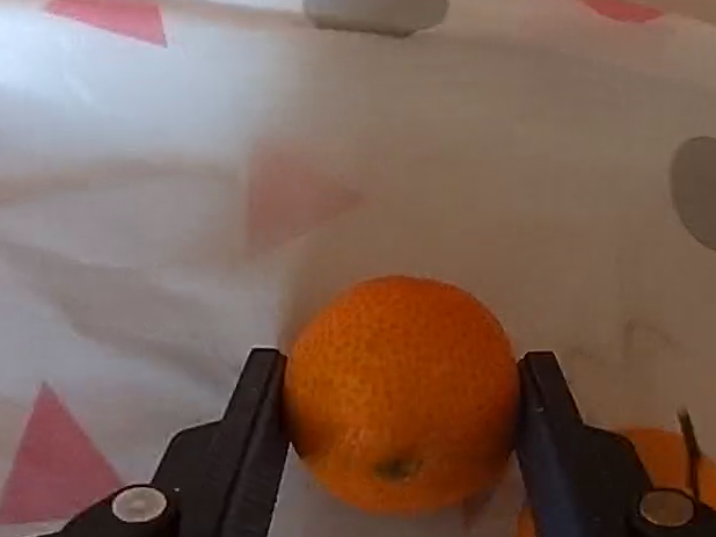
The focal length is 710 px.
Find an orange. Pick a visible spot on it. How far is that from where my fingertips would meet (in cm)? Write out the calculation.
Where the fingertips would meet: pixel (396, 368), depth ≈ 13.1 cm
Orange: pixel (401, 392), depth ≈ 9.7 cm
Forward = object depth − fingertip depth = 9.7 − 13.1 = -3.4 cm
Right of the fingertips ≈ 0.1 cm
Down from the fingertips ≈ -0.5 cm
Distance = √(forward² + right² + down²) = √((-3.4)² + 0.1² + (-0.5)²) = 3.4 cm
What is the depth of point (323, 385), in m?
0.10
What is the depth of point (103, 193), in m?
0.13
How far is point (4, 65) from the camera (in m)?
0.13
